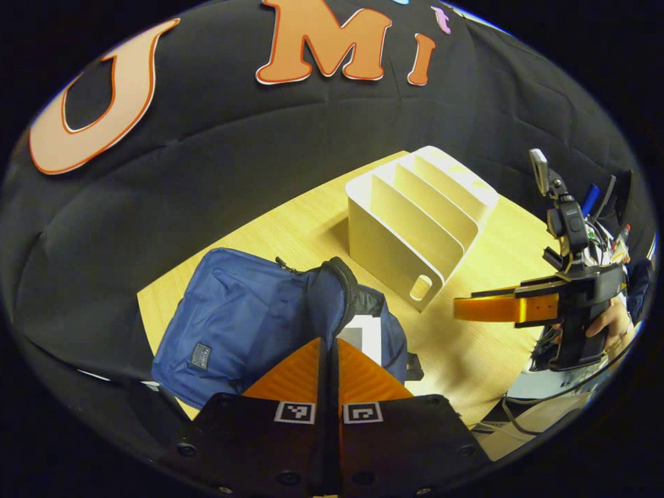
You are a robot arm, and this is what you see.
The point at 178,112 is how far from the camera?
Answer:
22.3 cm.
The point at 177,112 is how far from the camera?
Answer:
22.2 cm.
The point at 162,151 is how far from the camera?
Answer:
26.0 cm.
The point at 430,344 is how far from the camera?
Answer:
35.1 cm.
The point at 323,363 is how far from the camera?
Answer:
10.7 cm.
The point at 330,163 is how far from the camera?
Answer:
61.4 cm.
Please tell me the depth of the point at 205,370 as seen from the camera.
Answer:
23.9 cm.
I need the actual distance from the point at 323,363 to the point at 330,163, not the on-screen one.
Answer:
62.2 cm.
